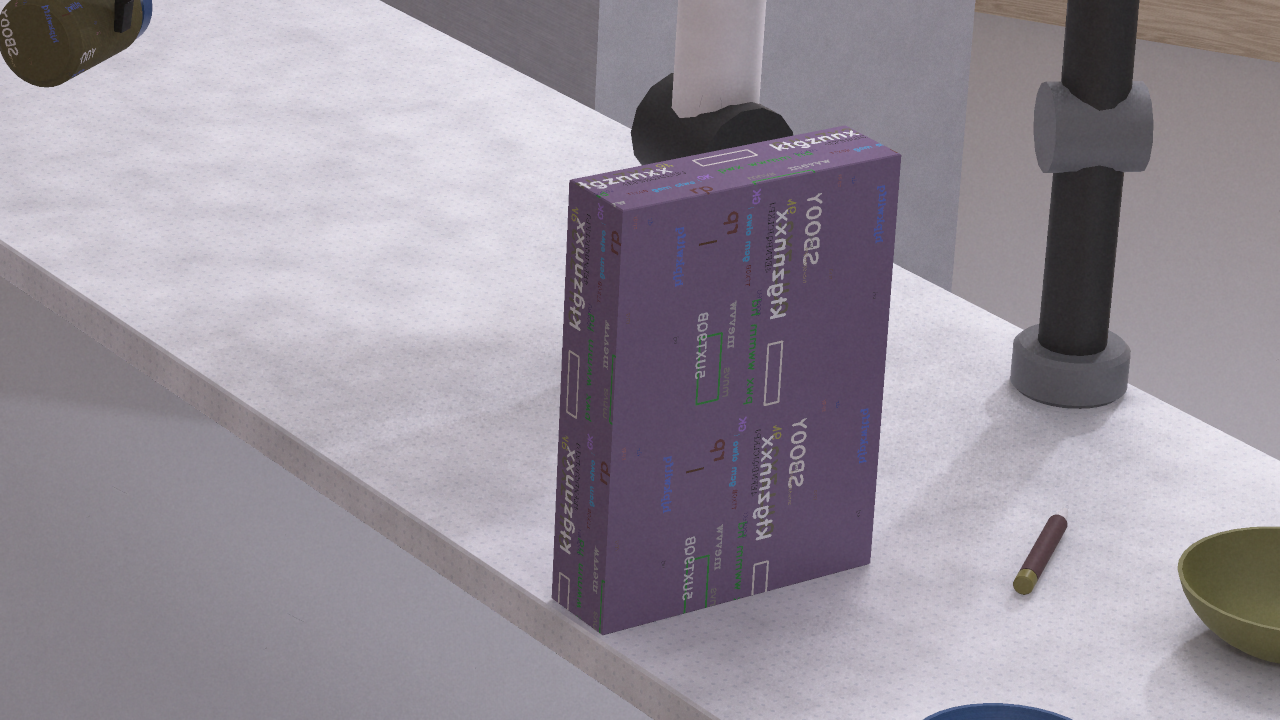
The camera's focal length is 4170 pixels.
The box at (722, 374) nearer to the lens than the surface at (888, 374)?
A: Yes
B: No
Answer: A: Yes
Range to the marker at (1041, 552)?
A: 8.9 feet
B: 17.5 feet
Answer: A: 8.9 feet
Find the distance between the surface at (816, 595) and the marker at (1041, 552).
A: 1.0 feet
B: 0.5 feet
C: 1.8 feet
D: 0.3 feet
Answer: B: 0.5 feet
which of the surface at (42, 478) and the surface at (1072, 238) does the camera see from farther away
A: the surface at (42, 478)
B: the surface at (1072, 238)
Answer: A: the surface at (42, 478)
